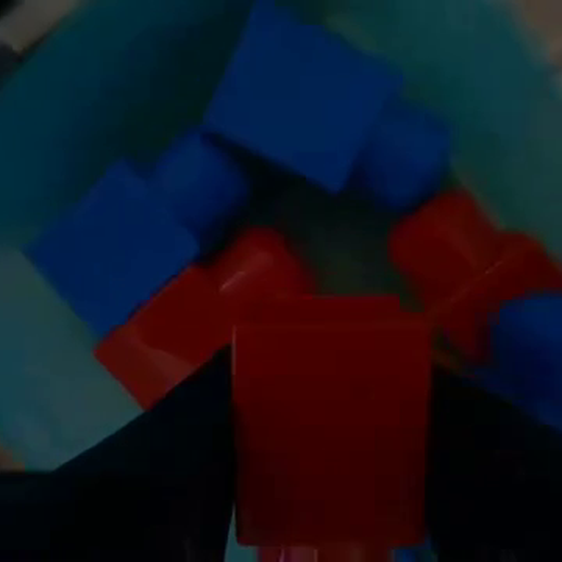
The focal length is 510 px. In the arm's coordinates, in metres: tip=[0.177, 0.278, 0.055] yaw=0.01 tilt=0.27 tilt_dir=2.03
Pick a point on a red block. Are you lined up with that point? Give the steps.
Red block: pixel (331, 409)
Spot straight below the gripper: (325, 373)
Error right in the image ≈ 0.002 m
Error up in the image ≈ 0.003 m
Image right, in the arm's axes = (cos(yaw), sin(yaw)) = (cos(0.01), sin(0.01)) = (1.000, 0.010)
Image up, in the arm's axes = (-sin(yaw), cos(yaw)) = (-0.010, 1.000)
Move = error right × image right + error up × image up = 0.002 × (1.000, 0.010) + 0.003 × (-0.010, 1.000) = (0.002, 0.003) m
Goal = tip + move = (0.177, 0.278) + (0.002, 0.003) = (0.179, 0.281) m
Length of the move = √(0.002² + 0.003²) = 0.004 m
Lined up (within 0.02 m)? 0.004 < 0.02, so yes
